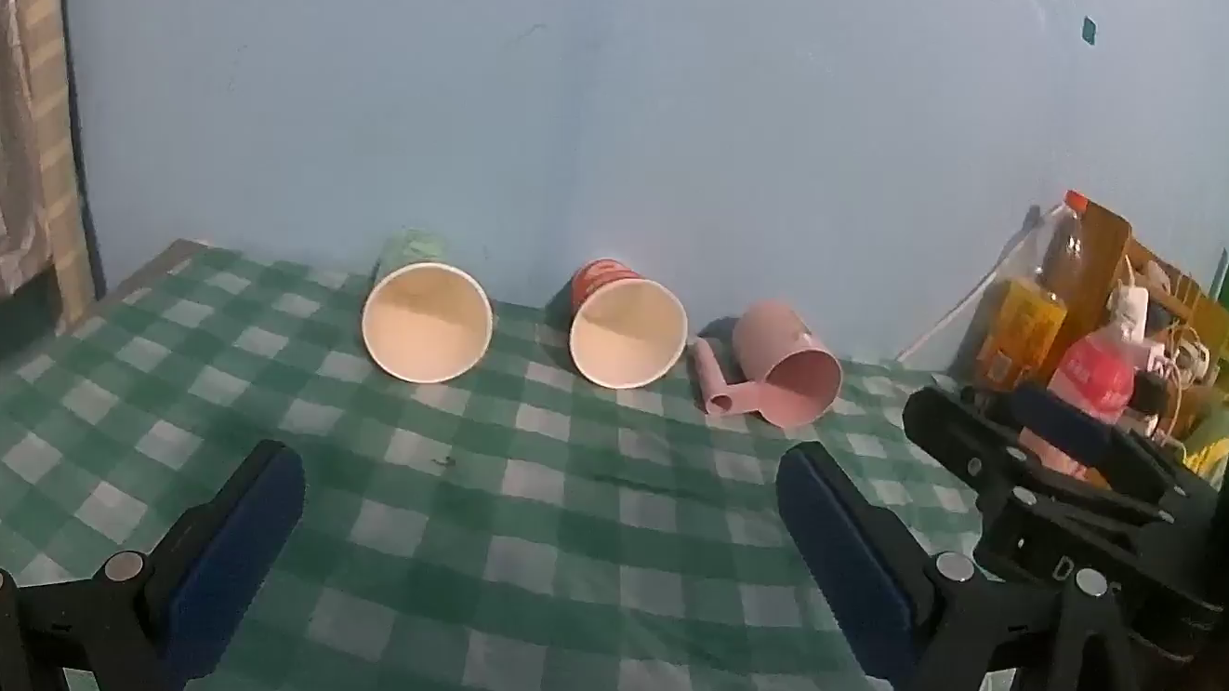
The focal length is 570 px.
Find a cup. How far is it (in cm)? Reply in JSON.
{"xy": [425, 319], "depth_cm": 40.7}
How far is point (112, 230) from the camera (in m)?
0.483
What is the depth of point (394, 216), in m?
0.485
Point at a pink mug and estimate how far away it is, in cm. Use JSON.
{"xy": [791, 387], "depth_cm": 45.4}
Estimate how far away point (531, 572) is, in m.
0.258
